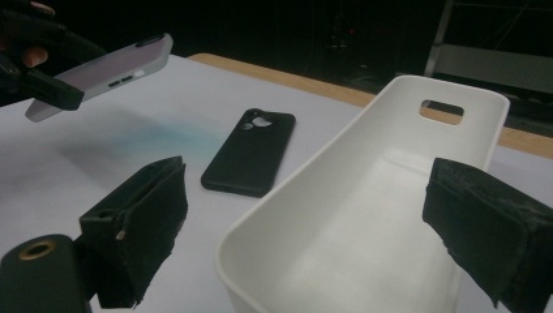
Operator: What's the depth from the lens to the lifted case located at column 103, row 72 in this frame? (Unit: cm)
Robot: around 26.9 centimetres
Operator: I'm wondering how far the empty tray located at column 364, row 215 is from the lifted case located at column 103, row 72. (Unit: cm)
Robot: around 28.3 centimetres
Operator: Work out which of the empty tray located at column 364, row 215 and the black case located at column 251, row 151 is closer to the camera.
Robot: the empty tray
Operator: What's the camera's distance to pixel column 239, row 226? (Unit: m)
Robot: around 0.145 metres
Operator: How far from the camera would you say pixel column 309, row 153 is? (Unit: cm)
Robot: around 34.9 centimetres
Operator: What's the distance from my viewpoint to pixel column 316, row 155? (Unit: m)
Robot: around 0.188 metres
